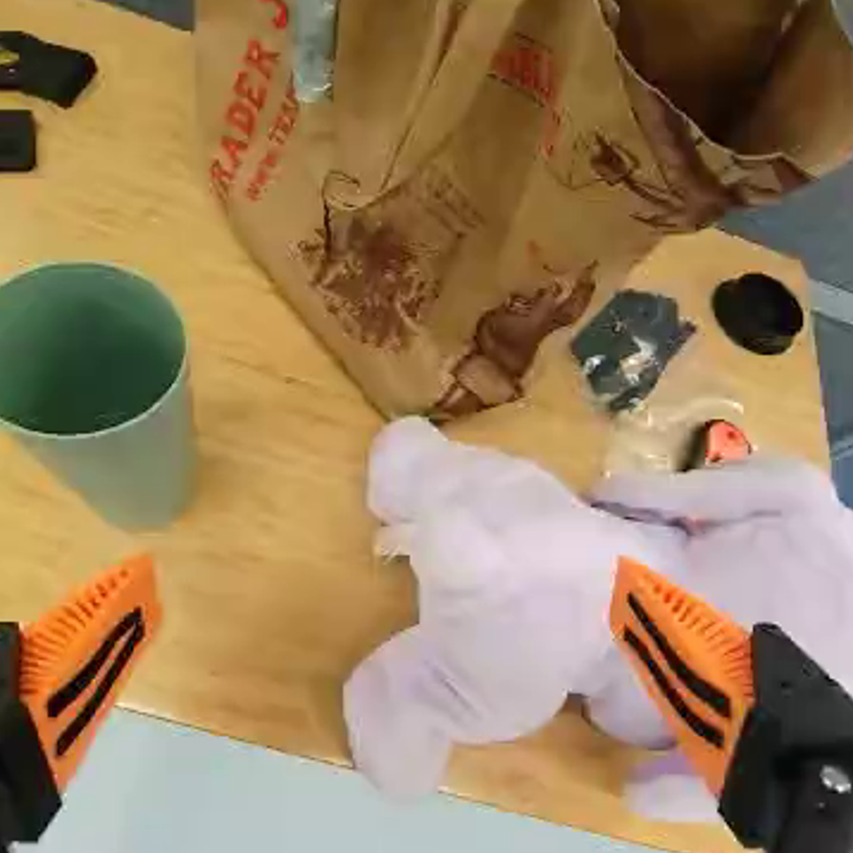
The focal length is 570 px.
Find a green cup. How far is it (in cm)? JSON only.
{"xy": [72, 349], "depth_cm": 29.7}
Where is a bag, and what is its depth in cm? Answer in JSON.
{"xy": [539, 86], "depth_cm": 25.0}
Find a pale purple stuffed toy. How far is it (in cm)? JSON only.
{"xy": [513, 556], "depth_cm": 28.4}
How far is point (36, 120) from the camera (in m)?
0.500
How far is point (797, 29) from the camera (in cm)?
19.4
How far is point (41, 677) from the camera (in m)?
0.125
